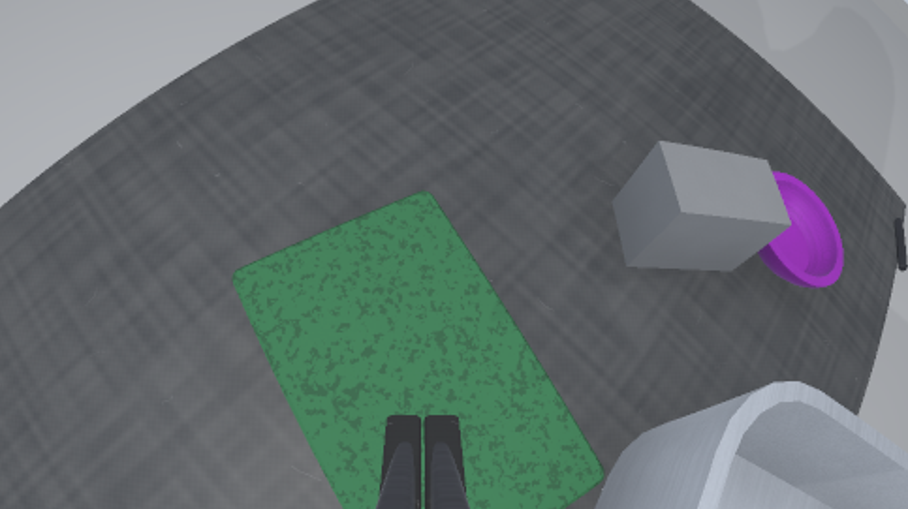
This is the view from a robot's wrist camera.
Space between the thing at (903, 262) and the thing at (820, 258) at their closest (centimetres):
8.0
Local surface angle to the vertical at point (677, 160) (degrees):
89
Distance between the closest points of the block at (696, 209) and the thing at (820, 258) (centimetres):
0.9
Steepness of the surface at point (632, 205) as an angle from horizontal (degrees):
90
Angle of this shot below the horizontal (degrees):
61
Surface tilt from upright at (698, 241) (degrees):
0
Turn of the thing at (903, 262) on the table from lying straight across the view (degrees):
65
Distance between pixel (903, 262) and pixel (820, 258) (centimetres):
9.2
